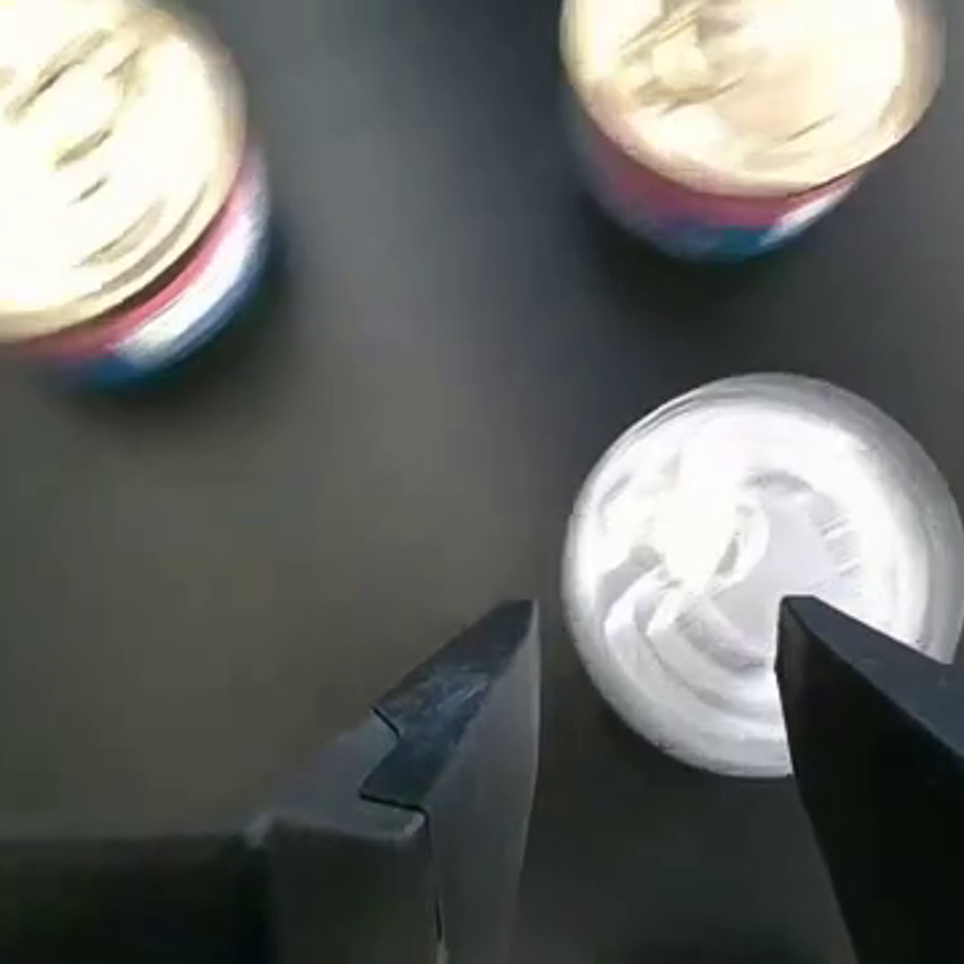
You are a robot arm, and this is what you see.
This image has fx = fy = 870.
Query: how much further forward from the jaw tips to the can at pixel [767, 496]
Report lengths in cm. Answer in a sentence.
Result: The approach-axis offset between the TCP and the can at pixel [767, 496] is 8.3cm.
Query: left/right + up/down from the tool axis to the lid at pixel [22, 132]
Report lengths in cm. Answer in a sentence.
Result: Before approaching the lid at pixel [22, 132], the arm must first move 13.4cm to the left and 6.2cm up.
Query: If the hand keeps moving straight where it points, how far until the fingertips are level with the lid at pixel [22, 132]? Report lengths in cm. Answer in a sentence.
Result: To be level with the lid at pixel [22, 132], the gripper must still advance 10.7cm.
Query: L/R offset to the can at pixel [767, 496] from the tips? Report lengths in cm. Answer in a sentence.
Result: The lateral move that lines the hand up with the can at pixel [767, 496] is 2.8cm to the right.
